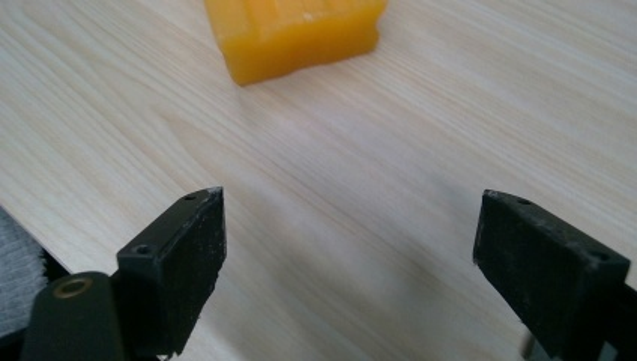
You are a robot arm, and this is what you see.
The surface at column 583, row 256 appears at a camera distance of 2.4 in.
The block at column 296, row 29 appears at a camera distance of 5.0 in.
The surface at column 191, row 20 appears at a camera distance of 6.4 in.
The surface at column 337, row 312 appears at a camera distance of 4.8 in.
